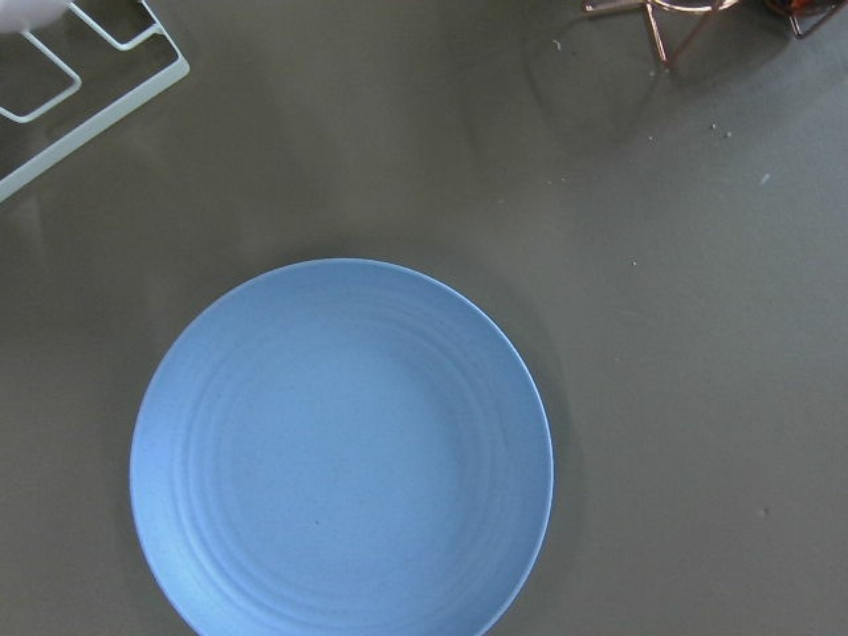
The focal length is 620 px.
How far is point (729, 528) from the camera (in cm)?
35.8
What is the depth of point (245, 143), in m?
0.393
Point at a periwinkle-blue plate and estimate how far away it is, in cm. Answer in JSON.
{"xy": [342, 463], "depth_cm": 36.2}
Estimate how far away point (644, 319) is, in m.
0.374
